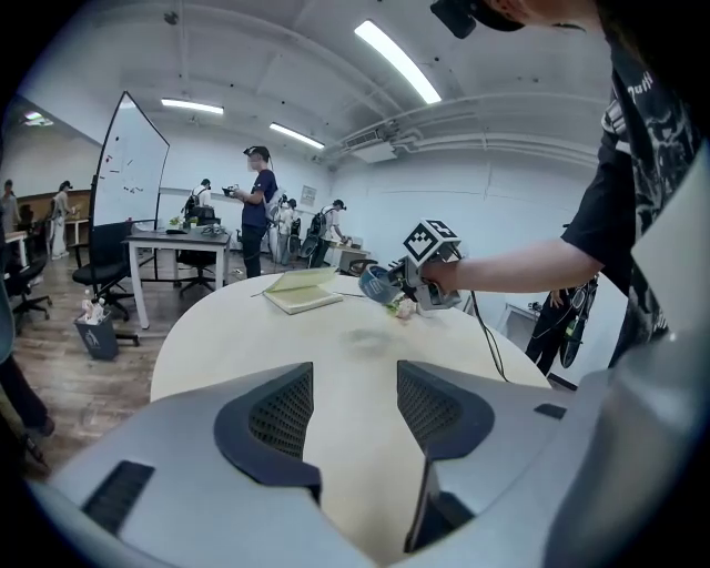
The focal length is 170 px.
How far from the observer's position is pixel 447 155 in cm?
246.0

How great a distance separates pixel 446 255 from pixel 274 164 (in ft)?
17.179

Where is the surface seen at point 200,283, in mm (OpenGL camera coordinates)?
(-1994, 2, -1717)

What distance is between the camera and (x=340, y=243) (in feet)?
11.966

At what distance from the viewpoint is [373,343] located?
0.357 meters

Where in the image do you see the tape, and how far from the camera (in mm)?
[377,284], 348 mm

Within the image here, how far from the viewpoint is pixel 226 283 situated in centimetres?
206.6

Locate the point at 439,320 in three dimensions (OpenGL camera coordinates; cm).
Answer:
(31.2, -13.4, -57.1)

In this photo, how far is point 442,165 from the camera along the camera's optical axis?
2.563 metres

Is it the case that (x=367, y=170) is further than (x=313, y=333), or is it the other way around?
(x=367, y=170)

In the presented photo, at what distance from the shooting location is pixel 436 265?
29.7 cm

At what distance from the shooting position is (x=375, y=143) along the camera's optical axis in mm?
2834

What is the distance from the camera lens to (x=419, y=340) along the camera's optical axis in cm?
40.7

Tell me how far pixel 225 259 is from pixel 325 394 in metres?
2.575

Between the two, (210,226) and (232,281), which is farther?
(232,281)

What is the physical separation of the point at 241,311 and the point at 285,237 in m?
3.828

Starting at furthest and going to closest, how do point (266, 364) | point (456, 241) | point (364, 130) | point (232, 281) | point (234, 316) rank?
1. point (364, 130)
2. point (232, 281)
3. point (234, 316)
4. point (456, 241)
5. point (266, 364)

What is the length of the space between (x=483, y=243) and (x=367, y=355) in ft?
9.134
